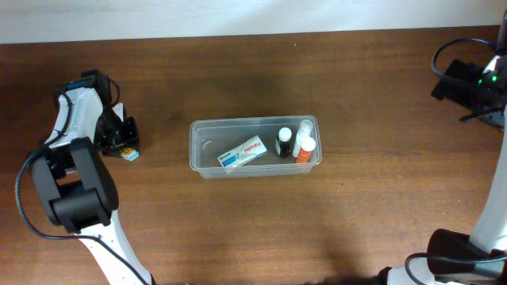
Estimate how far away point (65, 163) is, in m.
0.56
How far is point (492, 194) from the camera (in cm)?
43.5
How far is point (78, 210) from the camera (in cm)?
54.3
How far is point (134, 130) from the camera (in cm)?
86.1
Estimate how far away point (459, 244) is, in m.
0.44
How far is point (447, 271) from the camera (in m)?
0.45
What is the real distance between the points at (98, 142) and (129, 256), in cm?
32.6
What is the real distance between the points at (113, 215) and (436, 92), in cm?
57.2
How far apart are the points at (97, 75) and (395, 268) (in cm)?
72.7
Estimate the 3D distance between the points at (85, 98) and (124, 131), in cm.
20.1
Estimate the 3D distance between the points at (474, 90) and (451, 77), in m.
0.06
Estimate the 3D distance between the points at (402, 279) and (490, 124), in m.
0.30
